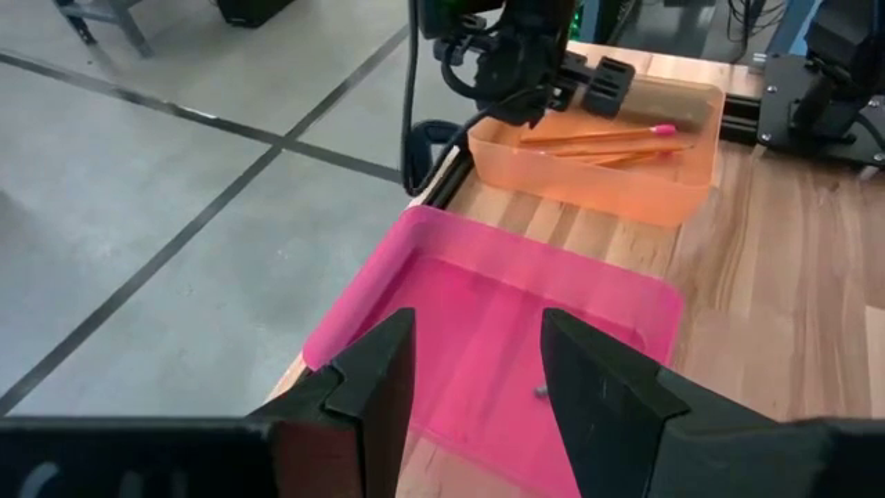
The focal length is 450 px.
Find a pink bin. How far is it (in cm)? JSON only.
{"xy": [457, 325], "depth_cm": 42.8}
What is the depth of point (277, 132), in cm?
233.1
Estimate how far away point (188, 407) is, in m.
1.399
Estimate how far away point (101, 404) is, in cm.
143.0
